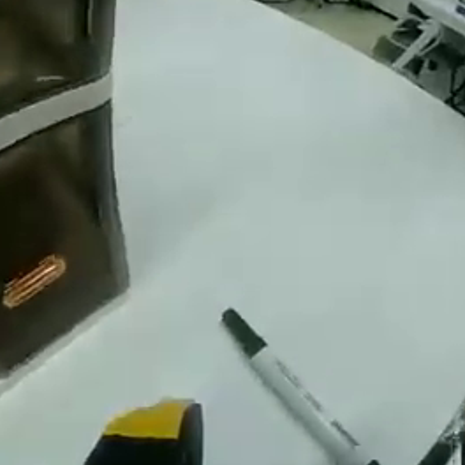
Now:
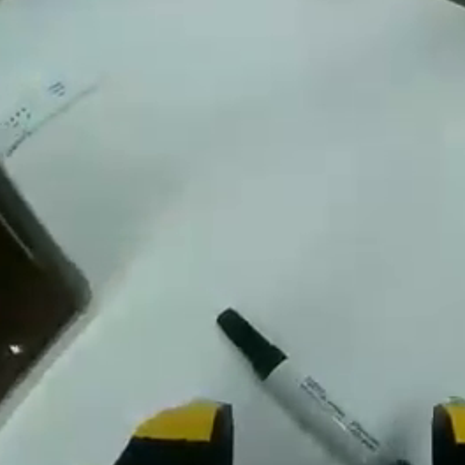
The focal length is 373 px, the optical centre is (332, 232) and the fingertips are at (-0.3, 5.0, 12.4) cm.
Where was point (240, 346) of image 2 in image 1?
[237, 337]
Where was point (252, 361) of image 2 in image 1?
[246, 347]
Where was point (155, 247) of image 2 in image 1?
[180, 257]
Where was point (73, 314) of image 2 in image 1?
[111, 297]
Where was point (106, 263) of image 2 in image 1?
[140, 262]
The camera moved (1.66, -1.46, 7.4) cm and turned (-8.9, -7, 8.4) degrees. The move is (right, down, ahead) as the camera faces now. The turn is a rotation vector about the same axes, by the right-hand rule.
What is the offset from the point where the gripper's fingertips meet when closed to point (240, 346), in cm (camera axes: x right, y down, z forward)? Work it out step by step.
Match in image 1: (237, 337)
Lens distortion: small
Corrected for the turn = (237, 337) rotated by (8.9, 7, -8.4) degrees = (298, 284)
Shift in y = 284 - 346 = -62 px
Pixels from centre = 284 - 232 = 52 px
Depth = (focal length * move down - pixels from centre * move ahead) / shift = (373 * (-1.46) - 52 * 7.4) / (-62) = (-544.58 - 384.8) / (-62) = -929.38 / (-62) = 15.0 cm
Right of the camera: about -3.9 cm
Down from the camera: about 4.8 cm
Offset = (right, down, depth) - fingertips = (-3.9, 4.8, 15.0) - (-0.3, 5.0, 12.4) = (-3.6, -0.2, 2.6) cm
Between the fingers? no
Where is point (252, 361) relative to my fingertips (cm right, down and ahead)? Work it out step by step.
Match in image 1: (246, 347)
Lens distortion: small
Corrected for the turn = (246, 347) rotated by (8.9, 7, -8.4) degrees = (308, 292)
Shift in y = 292 - 361 = -69 px
Pixels from centre = 292 - 232 = 60 px
Depth = (focal length * move down - pixels from centre * move ahead) / shift = (373 * (-1.46) - 60 * 7.4) / (-69) = (-544.58 - 444) / (-69) = -988.58 / (-69) = 14.3 cm
Right of the camera: about -3.3 cm
Down from the camera: about 5.3 cm
Offset = (right, down, depth) - fingertips = (-3.3, 5.3, 14.3) - (-0.3, 5.0, 12.4) = (-3.0, 0.3, 1.9) cm
Between the fingers? no
